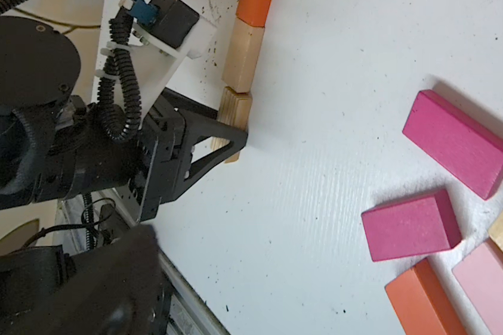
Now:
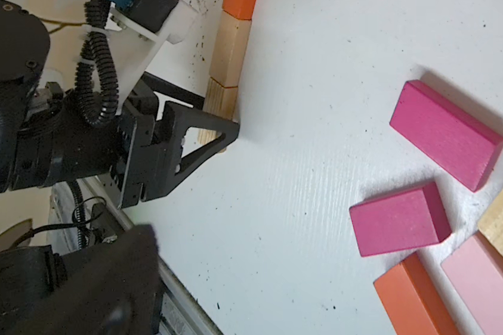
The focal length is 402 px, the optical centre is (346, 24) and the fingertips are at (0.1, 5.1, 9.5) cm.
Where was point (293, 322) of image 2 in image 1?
[302, 325]
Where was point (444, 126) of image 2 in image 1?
[456, 135]
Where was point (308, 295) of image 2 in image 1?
[318, 298]
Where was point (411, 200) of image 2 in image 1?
[423, 207]
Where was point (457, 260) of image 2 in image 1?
[468, 266]
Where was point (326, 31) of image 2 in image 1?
[339, 40]
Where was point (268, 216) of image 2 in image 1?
[279, 220]
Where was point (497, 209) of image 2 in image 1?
out of view
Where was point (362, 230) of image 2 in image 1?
[373, 236]
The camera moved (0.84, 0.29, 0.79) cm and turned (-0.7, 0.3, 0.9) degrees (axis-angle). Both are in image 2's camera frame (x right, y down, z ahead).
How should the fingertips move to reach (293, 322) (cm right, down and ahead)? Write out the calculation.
In image 1: (302, 325)
Lens distortion: small
Without the rotation = (302, 325) rotated by (0.7, -0.3, -0.9) degrees = (305, 318)
Disparity in x = 305 − 293 = 12 px
Pixels from centre = 305 − 346 = -41 px
Depth = (focal length × move right − pixels from centre × move ahead) / disparity = (402 × 0.84 − (-41) × 0.79) / 12 = (337.68 − (-32.39)) / 12 = 370.07 / 12 = 30.8 cm
Right of the camera ≈ -4.1 cm
Down from the camera ≈ 21.4 cm
Offset = (right, down, depth) − fingertips = (-4.1, 21.4, 30.8) − (0.1, 5.1, 9.5) = (-4.2, 16.3, 21.3) cm
If I closed now, would that point be between the fingertips? no
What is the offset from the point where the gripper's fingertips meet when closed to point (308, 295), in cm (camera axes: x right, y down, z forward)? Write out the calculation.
In image 1: (318, 298)
Lens distortion: small
Without the rotation = (318, 298) rotated by (0.7, -0.3, -0.9) degrees = (320, 291)
Disparity in x = 320 − 308 = 12 px
Pixels from centre = 320 − 346 = -26 px
Depth = (focal length × move right − pixels from centre × move ahead) / disparity = (402 × 0.84 − (-26) × 0.79) / 12 = (337.68 − (-20.54)) / 12 = 358.22 / 12 = 29.9 cm
Right of the camera ≈ -2.9 cm
Down from the camera ≈ 18.9 cm
Offset = (right, down, depth) − fingertips = (-2.9, 18.9, 29.9) − (0.1, 5.1, 9.5) = (-3.0, 13.8, 20.4) cm
If I closed now, would that point be between the fingertips? no
